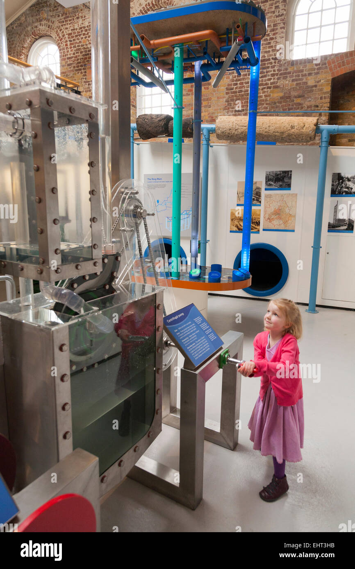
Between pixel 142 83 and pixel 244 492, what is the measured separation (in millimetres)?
3952

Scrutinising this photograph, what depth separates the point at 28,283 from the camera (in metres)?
1.43

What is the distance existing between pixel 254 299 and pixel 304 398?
3127 millimetres

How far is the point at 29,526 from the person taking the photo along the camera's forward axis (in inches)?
28.6

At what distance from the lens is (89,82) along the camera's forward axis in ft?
26.5

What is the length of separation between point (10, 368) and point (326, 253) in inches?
201

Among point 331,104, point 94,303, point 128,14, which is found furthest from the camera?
point 331,104

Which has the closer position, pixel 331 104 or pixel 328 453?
pixel 328 453

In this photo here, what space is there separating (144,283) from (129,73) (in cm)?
95

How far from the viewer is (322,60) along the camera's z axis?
5.80m

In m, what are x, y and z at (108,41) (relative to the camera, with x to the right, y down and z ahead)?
(-0.29, -1.04, 1.58)

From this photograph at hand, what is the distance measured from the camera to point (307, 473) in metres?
2.08

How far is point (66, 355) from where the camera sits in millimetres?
1114

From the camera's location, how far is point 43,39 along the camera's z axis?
8.45m

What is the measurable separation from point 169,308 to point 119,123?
1.01 metres

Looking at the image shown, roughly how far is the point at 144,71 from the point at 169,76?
4163 millimetres

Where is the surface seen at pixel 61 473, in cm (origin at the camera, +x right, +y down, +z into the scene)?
(-27, 43, 85)

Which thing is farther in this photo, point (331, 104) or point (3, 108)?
point (331, 104)

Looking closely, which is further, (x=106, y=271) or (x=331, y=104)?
(x=331, y=104)

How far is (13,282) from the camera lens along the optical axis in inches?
105

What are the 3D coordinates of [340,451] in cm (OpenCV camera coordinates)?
(100, 102, 226)

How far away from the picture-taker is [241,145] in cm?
559

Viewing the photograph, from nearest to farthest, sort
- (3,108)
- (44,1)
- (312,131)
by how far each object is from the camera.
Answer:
(3,108), (312,131), (44,1)
